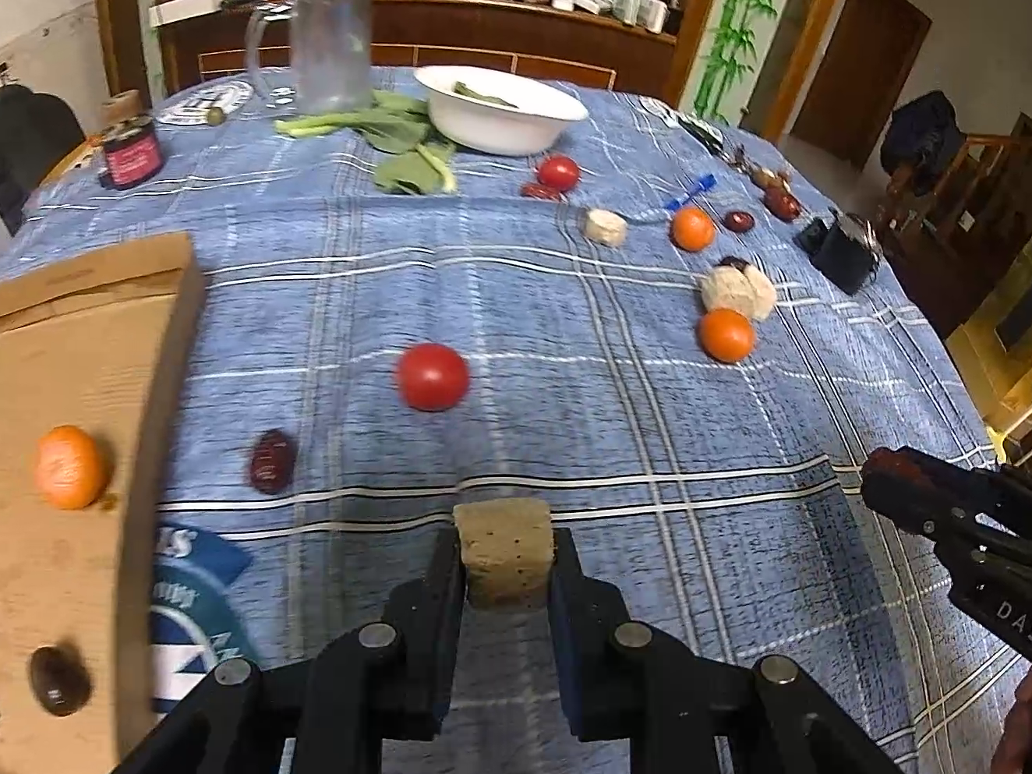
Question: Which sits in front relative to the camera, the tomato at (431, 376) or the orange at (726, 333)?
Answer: The tomato

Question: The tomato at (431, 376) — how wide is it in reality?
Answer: 31 millimeters

